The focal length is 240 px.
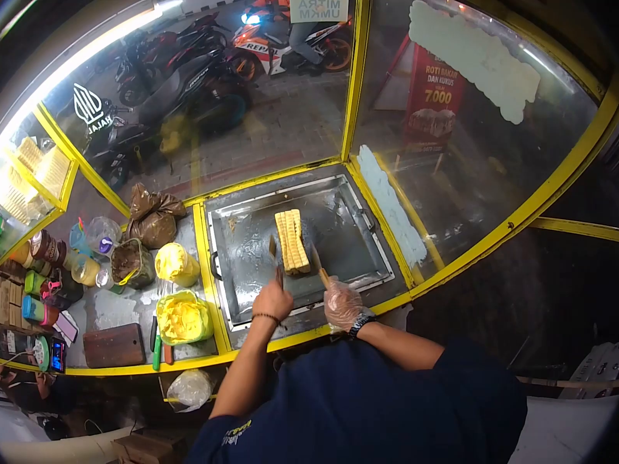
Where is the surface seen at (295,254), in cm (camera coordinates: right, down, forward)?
(-4.0, 6.4, 67.3)

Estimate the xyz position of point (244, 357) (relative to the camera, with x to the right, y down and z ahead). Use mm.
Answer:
(-121, 241, 398)

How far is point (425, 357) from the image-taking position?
0.352 metres

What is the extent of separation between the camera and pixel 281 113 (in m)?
2.303

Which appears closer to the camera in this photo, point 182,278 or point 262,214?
point 182,278

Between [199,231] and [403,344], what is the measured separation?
2.338ft

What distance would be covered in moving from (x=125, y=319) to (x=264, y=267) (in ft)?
1.814

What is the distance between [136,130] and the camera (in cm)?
153.7

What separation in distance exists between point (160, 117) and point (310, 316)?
6.043ft

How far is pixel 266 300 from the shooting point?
0.471 metres

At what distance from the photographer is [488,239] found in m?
0.338

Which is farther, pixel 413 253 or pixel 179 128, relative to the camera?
pixel 179 128

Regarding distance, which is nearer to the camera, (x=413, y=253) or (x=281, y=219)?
(x=413, y=253)

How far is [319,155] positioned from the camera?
2.018m

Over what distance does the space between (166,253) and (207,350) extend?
12.46 inches

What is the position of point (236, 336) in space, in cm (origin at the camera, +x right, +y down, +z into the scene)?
(-20.9, 30.2, 62.0)

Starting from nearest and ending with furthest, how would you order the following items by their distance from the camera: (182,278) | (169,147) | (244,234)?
1. (182,278)
2. (244,234)
3. (169,147)

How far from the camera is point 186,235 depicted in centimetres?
76.3

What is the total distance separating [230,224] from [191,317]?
0.337 m

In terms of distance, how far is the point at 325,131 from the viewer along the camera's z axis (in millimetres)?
2178

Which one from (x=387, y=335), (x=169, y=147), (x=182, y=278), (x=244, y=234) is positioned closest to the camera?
(x=387, y=335)

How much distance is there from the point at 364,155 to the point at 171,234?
2.354 ft

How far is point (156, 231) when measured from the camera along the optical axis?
0.688m
